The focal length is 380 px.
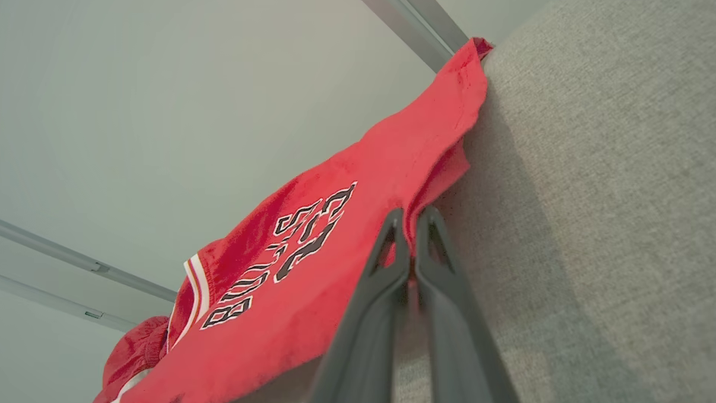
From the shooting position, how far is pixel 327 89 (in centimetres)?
58.0

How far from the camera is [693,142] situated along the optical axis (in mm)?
110

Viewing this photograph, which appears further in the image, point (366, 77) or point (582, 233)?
point (366, 77)

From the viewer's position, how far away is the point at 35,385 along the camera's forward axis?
804 mm

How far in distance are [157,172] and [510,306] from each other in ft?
2.473

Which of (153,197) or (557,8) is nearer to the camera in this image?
(557,8)

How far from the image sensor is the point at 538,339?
4.77 inches

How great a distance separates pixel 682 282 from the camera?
0.313 ft

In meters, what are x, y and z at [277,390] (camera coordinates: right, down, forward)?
(-0.047, 0.113, 0.232)

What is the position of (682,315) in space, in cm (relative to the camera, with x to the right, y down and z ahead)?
(8.8, 3.1, 9.2)

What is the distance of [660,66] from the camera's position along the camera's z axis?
13.4 centimetres

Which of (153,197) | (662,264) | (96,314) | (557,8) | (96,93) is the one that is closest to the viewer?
(662,264)

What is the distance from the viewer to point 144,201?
803mm

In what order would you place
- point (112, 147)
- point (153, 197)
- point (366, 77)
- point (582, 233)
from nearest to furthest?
1. point (582, 233)
2. point (366, 77)
3. point (112, 147)
4. point (153, 197)

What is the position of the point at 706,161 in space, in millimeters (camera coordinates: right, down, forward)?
(109, -12, 104)

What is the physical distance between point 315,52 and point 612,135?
47.8cm

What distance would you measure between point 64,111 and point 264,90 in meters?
0.355

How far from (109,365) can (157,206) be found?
0.375 m

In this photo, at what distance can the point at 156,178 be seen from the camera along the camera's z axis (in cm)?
75.4

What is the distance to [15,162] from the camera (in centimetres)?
75.8

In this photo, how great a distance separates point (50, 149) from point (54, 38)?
0.240 meters

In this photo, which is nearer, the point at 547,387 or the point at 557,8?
the point at 547,387

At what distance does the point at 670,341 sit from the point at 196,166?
29.32 inches
